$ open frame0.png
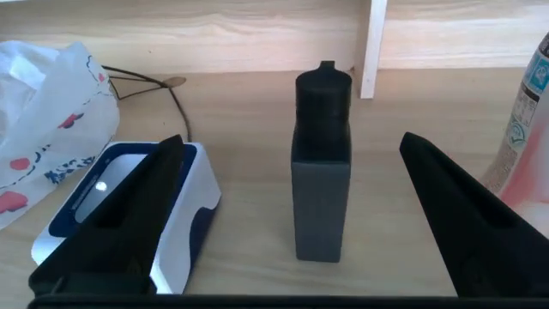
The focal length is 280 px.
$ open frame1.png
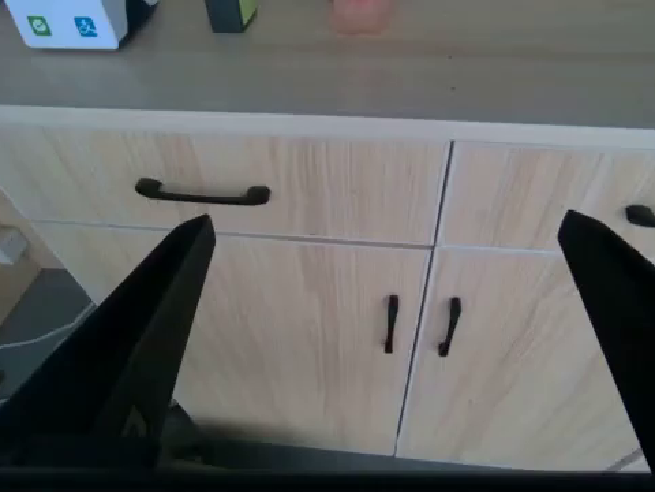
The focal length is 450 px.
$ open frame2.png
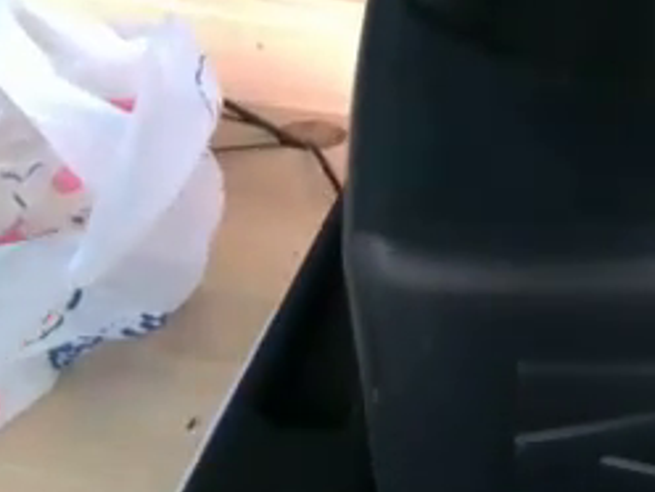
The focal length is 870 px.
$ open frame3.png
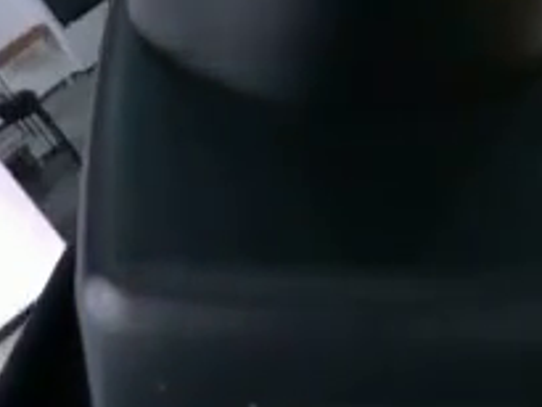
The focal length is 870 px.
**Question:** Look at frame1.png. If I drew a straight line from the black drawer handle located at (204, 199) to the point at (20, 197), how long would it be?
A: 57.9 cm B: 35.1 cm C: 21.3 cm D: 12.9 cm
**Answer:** C

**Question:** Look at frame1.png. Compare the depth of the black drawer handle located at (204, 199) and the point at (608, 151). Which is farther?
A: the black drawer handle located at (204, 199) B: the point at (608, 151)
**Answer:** A

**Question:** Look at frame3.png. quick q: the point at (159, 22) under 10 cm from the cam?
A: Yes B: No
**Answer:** A

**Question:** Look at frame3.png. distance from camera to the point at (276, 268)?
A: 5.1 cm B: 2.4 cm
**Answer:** A

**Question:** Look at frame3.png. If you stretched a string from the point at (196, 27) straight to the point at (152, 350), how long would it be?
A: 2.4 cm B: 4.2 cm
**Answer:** A

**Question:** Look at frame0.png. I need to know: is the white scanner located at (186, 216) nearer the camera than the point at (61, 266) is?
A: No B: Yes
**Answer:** A

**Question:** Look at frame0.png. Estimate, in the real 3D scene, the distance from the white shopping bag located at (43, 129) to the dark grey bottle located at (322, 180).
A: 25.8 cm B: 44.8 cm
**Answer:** A

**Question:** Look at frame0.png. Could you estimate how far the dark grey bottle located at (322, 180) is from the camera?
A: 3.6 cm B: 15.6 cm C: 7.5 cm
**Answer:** B

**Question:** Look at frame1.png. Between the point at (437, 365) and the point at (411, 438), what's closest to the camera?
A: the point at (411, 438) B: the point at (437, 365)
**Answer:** B

